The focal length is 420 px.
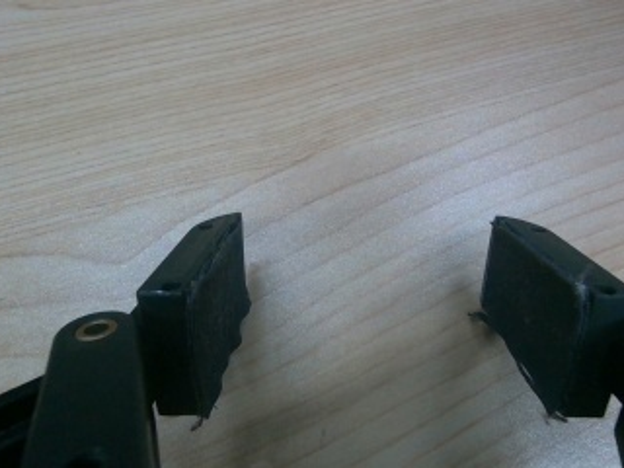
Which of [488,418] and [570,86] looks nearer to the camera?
[488,418]

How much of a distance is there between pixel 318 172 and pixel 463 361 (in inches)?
2.52

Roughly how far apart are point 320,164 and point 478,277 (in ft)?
0.178

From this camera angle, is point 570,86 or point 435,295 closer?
point 435,295

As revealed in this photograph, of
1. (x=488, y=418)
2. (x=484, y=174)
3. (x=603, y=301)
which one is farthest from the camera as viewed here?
(x=484, y=174)

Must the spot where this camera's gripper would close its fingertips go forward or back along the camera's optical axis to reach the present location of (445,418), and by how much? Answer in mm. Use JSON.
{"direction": "back", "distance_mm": 18}

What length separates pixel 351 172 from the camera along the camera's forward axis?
0.123 meters

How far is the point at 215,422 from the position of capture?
9.7 centimetres

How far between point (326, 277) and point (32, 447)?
0.241 feet

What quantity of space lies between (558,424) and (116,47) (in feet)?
0.563

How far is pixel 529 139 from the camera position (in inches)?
4.96

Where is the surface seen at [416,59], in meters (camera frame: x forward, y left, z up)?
(0.141, -0.035, 0.059)

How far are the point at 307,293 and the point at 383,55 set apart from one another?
0.282 feet

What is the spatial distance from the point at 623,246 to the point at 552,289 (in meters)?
0.059

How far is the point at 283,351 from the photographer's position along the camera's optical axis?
103 millimetres

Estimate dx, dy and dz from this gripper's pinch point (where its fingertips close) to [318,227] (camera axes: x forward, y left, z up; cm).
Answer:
(0.3, 1.2, 0.9)

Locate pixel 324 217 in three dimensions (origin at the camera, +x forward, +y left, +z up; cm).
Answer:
(11.8, -0.4, 0.5)

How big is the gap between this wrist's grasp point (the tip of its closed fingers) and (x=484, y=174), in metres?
0.045

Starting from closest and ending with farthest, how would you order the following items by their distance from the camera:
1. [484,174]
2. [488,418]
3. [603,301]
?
[603,301]
[488,418]
[484,174]

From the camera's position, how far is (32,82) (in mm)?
141

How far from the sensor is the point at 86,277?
0.113 metres

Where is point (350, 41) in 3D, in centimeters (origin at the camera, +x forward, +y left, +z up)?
(14.5, -1.3, 6.6)

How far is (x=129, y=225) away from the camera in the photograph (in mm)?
119

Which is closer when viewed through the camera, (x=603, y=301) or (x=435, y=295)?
(x=603, y=301)

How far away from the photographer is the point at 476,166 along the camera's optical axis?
123mm

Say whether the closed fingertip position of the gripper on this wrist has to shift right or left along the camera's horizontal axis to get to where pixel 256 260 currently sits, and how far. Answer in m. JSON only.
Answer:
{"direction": "left", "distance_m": 0.029}

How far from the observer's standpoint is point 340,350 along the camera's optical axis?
4.05 inches
